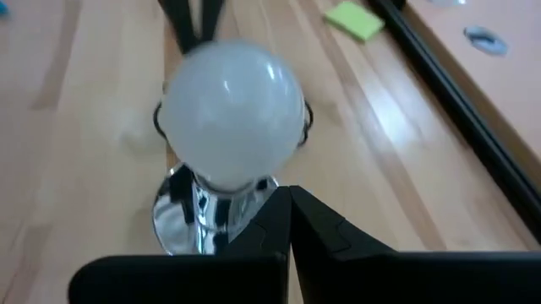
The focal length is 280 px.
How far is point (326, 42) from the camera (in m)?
0.377
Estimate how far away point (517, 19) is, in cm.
53.5
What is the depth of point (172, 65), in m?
0.297
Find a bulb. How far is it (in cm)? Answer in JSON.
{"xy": [232, 114], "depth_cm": 11.4}
